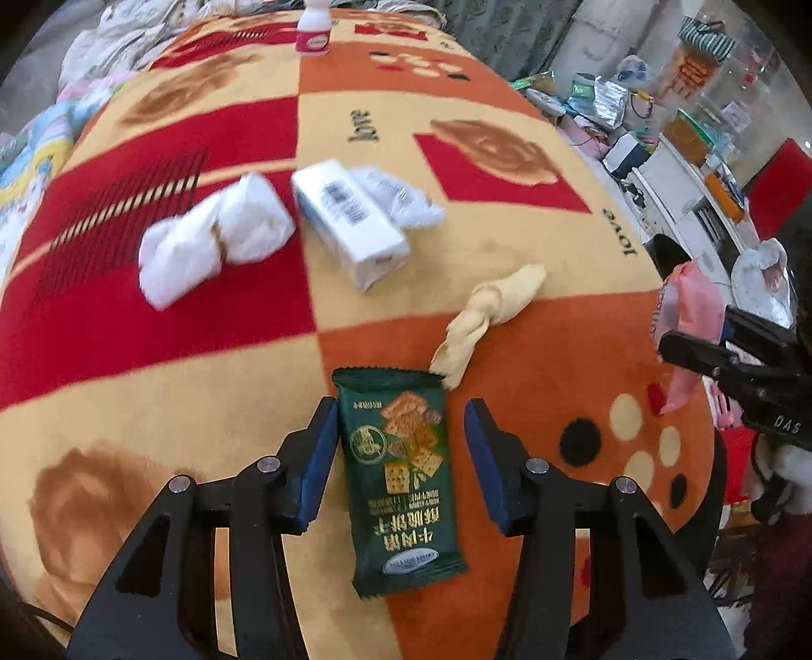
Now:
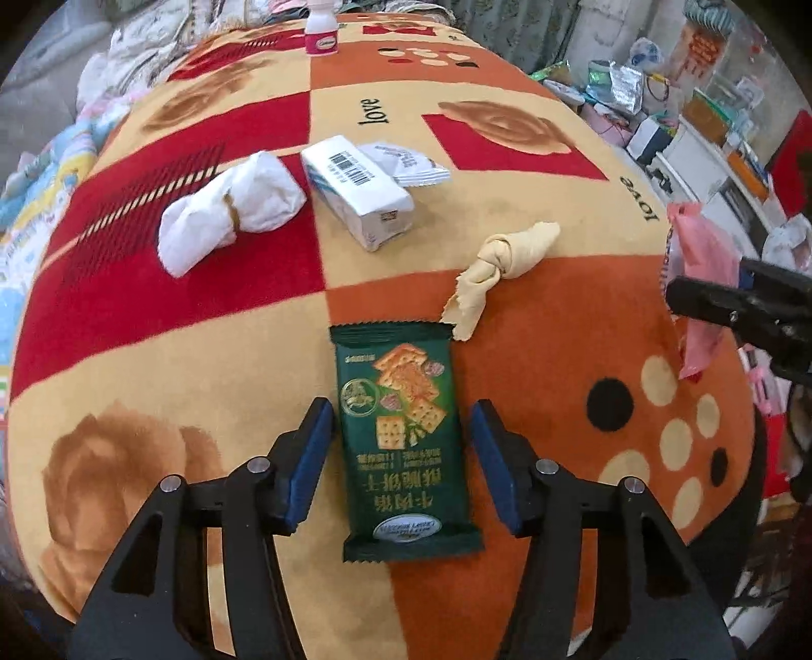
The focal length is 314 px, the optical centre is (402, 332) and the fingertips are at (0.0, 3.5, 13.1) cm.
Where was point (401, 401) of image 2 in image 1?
[405, 449]
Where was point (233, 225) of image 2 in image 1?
[220, 256]
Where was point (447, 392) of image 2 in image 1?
[443, 438]
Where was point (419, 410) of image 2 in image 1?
[421, 456]
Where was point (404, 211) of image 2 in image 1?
[399, 255]
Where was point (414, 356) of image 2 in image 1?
[417, 405]
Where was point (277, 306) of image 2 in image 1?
[268, 347]
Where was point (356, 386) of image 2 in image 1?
[364, 434]
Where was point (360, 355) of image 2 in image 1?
[367, 401]
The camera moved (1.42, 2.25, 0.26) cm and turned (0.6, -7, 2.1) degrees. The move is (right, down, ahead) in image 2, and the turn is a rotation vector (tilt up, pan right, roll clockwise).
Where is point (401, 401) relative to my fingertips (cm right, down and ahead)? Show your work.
Same point in image 1: (405, 449)
Lens distortion: too large to triangulate
Depth ≈ 11.2 cm
Right of the camera = (x - centre x) * depth / focal length = (401 - 402) * 11.2 / 314 = 0.0 cm
Down from the camera = (y - centre y) * depth / focal length = (401 - 332) * 11.2 / 314 = 2.5 cm
From the fingertips = (right, down, depth) - fingertips = (0.0, 2.5, 11.2) - (0.0, 3.5, 13.1) = (0.0, -1.0, -1.9) cm
Between the fingers? maybe
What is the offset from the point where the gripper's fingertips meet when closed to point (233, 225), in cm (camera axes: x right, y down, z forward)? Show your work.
Same point in image 1: (220, 256)
Lens distortion: too large to triangulate
Depth ≈ 13.6 cm
Right of the camera ≈ -8.6 cm
Down from the camera ≈ -5.4 cm
From the fingertips = (right, down, depth) - fingertips = (-8.6, -5.4, 13.6) - (0.0, 3.5, 13.1) = (-8.6, -8.9, 0.5) cm
Between the fingers? no
